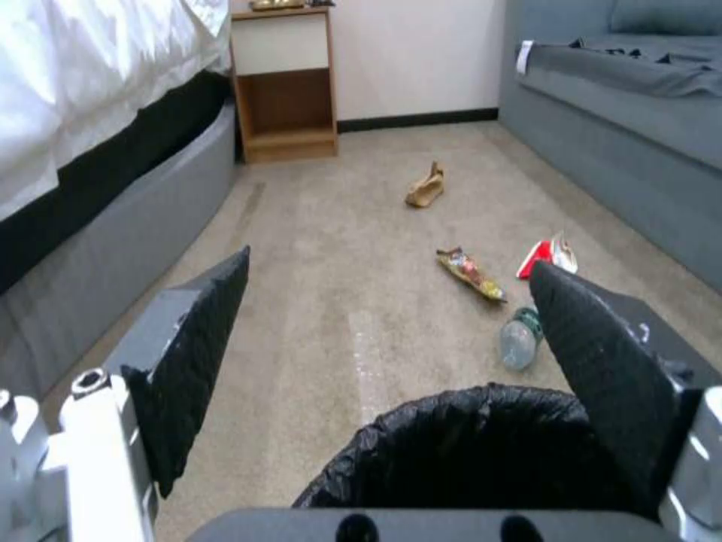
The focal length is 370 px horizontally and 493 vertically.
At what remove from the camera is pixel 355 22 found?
66.69 inches

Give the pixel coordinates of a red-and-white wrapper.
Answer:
[547, 255]

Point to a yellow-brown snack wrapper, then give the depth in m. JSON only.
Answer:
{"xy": [471, 275], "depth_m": 0.850}

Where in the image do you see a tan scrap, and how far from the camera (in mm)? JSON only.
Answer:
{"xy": [426, 186], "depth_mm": 1175}

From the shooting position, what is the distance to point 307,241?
3.374 ft

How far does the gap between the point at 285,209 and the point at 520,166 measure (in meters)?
0.874

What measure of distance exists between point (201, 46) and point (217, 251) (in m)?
0.520

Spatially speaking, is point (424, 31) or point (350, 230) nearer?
point (350, 230)

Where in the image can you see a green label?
(529, 321)

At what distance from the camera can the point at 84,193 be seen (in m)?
0.680

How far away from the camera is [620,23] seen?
4.881 ft

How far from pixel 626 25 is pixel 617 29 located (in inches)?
1.99

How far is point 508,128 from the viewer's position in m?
1.731

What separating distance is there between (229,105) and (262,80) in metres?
0.281

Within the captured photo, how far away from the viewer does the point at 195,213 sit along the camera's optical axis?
1059mm

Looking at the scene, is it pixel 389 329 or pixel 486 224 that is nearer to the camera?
pixel 389 329

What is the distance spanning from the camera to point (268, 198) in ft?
4.186

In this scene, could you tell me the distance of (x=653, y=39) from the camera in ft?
3.767

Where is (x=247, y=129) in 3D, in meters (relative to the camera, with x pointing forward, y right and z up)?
(1.542, -0.481, 0.442)

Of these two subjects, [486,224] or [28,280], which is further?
[486,224]

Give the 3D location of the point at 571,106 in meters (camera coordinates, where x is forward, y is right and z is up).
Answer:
(1.192, 0.683, 0.400)
